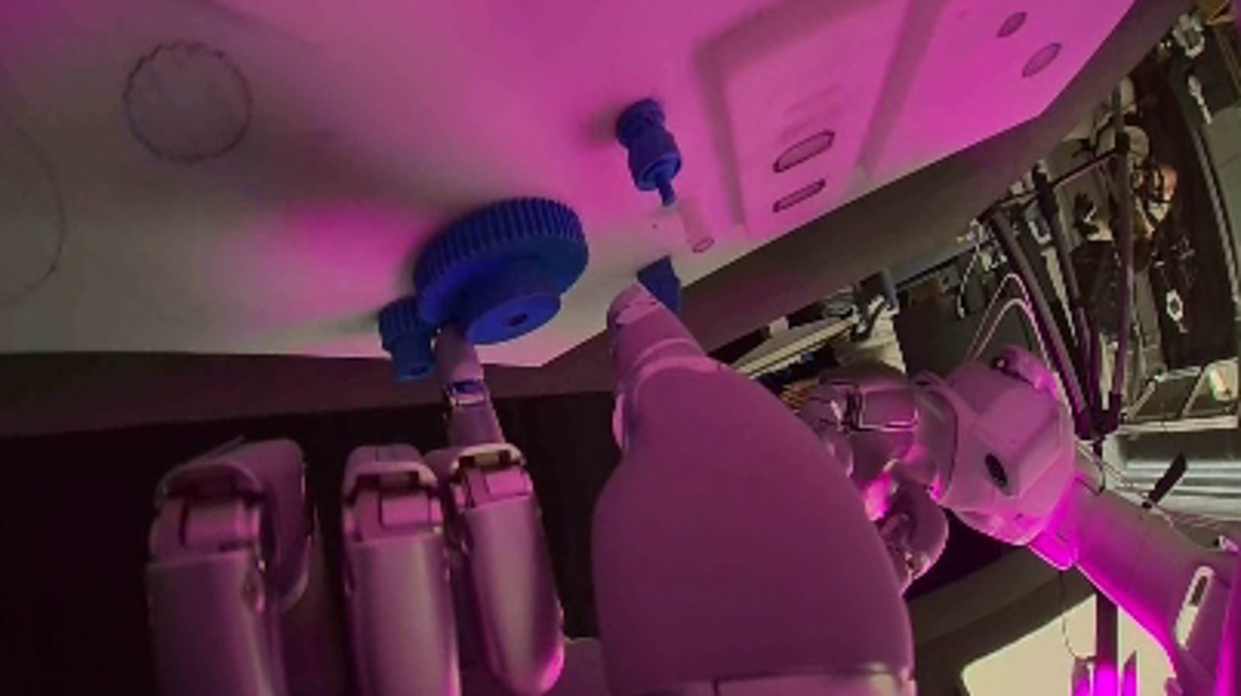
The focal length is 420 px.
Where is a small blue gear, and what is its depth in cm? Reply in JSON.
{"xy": [503, 269], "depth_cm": 12.2}
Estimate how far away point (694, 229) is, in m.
0.15
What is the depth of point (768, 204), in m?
0.15
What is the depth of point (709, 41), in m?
0.08
